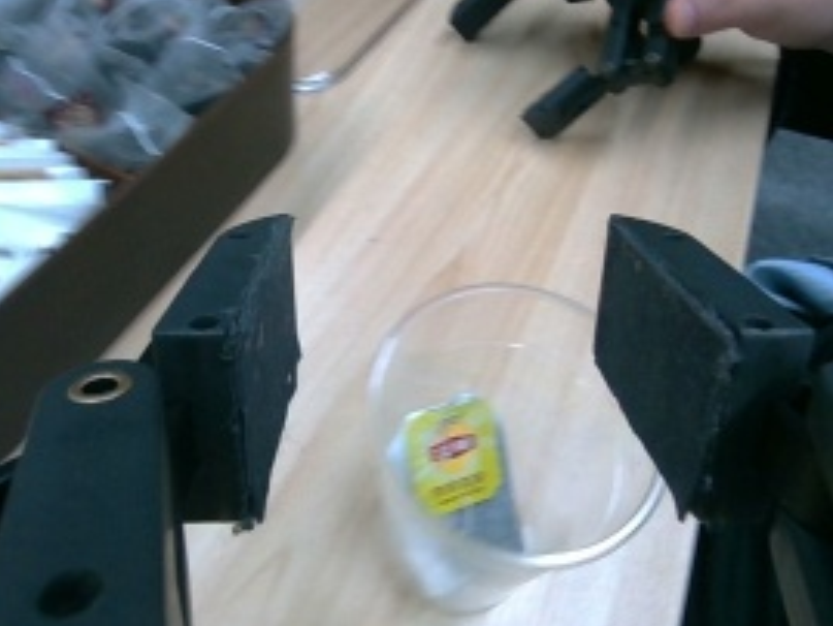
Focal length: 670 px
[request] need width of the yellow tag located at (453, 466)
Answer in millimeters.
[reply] Approx. 29 mm
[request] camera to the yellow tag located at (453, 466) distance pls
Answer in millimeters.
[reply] Approx. 201 mm
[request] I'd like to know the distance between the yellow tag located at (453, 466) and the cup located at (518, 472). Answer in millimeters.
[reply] Approx. 38 mm
